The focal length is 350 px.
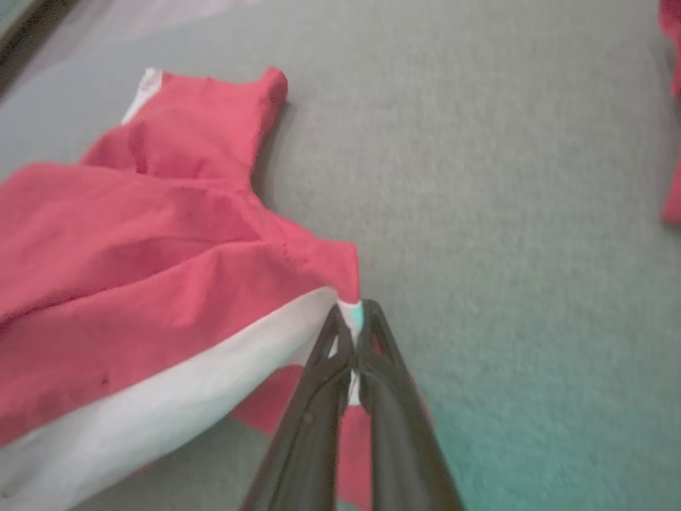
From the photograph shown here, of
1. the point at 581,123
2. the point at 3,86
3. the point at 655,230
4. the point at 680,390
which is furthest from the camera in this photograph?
the point at 3,86

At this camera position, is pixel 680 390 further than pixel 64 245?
No

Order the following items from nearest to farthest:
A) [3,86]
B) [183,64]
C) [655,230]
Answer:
1. [655,230]
2. [183,64]
3. [3,86]

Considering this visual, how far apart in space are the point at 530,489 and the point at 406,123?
0.17 metres

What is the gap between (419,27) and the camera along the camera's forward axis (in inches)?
8.83

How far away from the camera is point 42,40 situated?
1.82 metres

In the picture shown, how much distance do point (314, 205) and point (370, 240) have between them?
0.04m

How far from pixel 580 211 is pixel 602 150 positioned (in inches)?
1.25

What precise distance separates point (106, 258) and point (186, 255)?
1.27 inches

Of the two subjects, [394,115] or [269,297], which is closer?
[269,297]

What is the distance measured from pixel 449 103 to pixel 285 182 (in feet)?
0.31

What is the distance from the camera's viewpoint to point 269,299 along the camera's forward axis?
144 mm

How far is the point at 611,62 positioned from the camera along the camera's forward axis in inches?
6.48

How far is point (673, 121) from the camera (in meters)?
0.14

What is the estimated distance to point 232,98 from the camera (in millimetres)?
221

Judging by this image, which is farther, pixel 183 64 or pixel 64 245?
pixel 183 64

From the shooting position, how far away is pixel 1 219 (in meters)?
0.18

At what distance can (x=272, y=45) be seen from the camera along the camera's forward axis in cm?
27.2

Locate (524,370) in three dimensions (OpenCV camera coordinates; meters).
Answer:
(0.066, 0.041, 0.120)

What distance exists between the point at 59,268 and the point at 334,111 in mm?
158

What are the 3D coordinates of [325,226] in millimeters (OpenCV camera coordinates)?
(-7, -14, 172)

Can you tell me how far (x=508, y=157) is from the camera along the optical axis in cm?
15.7

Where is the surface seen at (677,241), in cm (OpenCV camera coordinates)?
(12.3, -0.5, 12.1)
